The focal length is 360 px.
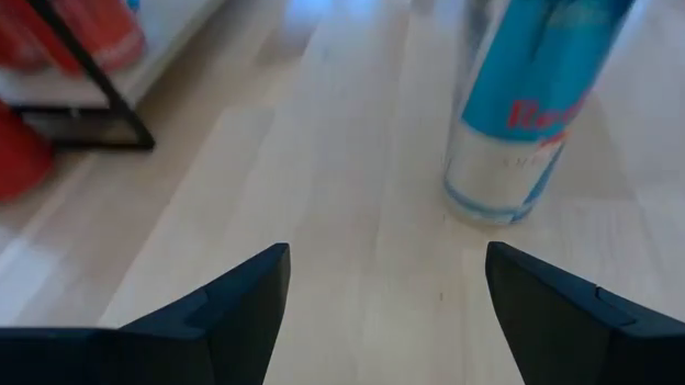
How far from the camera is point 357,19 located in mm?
367

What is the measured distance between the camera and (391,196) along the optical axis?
21.8 centimetres

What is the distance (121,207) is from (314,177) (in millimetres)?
131

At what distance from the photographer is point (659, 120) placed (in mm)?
231

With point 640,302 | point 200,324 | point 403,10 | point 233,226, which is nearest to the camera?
point 200,324

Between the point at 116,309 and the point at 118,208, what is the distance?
0.249ft

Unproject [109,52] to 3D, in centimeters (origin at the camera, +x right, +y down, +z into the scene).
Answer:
(-15.9, -9.6, 24.4)

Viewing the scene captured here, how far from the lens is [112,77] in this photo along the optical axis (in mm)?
252

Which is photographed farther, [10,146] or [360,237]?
[10,146]

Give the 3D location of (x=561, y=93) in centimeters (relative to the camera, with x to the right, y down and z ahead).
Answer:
(7.8, -3.5, 12.5)

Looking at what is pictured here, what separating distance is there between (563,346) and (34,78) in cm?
35.7

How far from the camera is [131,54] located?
256mm

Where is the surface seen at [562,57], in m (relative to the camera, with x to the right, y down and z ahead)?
(0.072, -0.044, 0.115)

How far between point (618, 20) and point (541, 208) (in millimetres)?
114

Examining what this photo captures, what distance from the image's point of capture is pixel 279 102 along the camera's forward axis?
0.958 feet

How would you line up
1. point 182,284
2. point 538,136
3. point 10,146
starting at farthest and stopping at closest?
point 10,146
point 182,284
point 538,136

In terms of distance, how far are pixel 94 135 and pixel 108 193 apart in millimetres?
74

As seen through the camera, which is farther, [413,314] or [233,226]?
[233,226]

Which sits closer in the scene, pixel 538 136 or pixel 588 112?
pixel 538 136

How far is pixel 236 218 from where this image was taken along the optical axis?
0.728 feet

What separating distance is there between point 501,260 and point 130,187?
0.817 feet

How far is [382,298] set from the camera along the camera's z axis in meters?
0.178

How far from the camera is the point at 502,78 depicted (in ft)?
0.421
